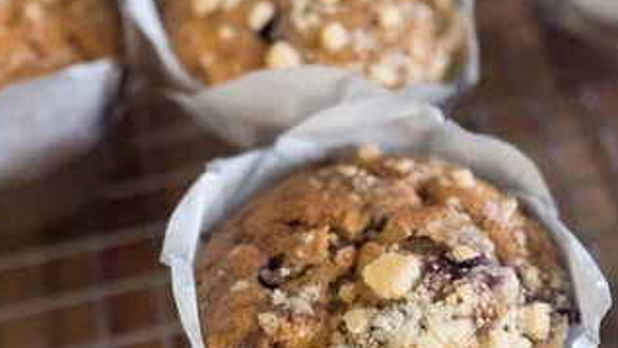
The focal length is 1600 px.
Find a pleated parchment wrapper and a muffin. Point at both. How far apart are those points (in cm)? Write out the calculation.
Pleated parchment wrapper: at (391, 139), depth ≈ 32.9 cm
Muffin: at (381, 310), depth ≈ 29.1 cm
Gap in the image plane ≈ 3.4 cm
Depth gap = 32.9 - 29.1 = 3.8 cm
Distance = sqrt(gap in the image plane^2 + depth gap^2) = sqrt(3.4^2 + 3.8^2) = 5.1 cm
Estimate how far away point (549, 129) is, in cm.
38.3
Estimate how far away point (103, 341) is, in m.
0.35
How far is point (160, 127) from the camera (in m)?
0.39
